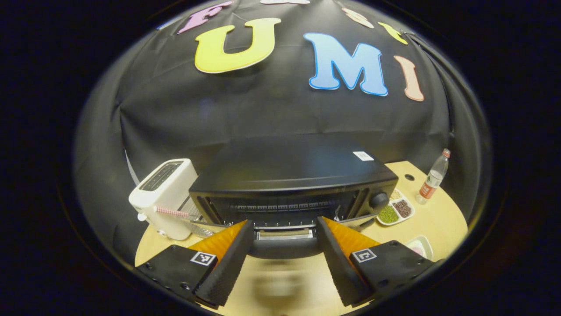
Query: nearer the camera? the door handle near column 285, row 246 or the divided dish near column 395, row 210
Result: door handle
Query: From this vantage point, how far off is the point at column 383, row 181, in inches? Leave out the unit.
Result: 6.8
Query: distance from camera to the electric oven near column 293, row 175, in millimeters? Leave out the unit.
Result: 204
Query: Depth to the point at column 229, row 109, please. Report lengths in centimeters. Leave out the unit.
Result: 43.6
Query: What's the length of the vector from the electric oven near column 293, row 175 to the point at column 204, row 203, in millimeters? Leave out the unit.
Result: 149
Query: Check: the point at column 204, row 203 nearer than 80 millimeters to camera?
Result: no
